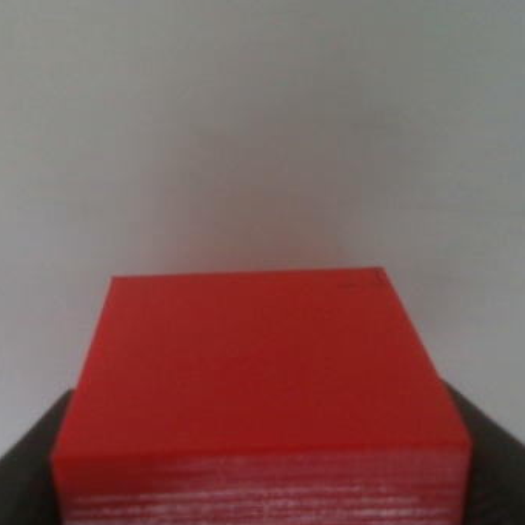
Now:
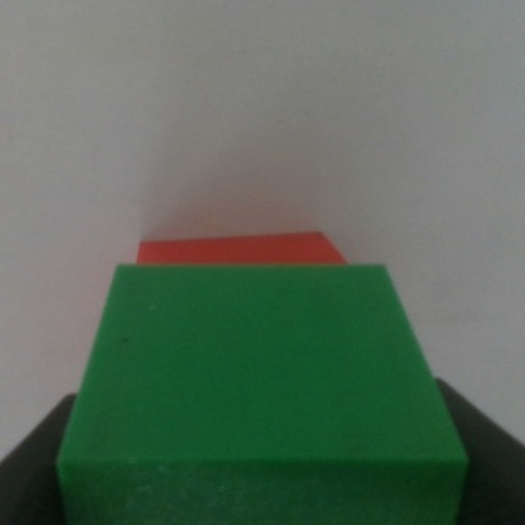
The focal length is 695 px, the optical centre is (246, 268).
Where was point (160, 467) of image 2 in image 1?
moved
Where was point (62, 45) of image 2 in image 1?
out of view
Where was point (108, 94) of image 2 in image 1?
out of view
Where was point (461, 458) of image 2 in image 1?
on the gripper
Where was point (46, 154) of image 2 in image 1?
out of view
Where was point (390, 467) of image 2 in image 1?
moved
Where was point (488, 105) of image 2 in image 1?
out of view
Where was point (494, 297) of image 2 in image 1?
out of view
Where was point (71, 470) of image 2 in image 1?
on the gripper
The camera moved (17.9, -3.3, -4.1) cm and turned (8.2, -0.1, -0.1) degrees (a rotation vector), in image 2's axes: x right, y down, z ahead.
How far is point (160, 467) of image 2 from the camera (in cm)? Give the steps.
Match in image 1: it moved, so can't triangulate
Estimated depth ≈ 8.0 cm
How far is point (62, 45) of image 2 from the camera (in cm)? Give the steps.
Match in image 1: out of view, so can't triangulate
Estimated depth ≈ 16.9 cm
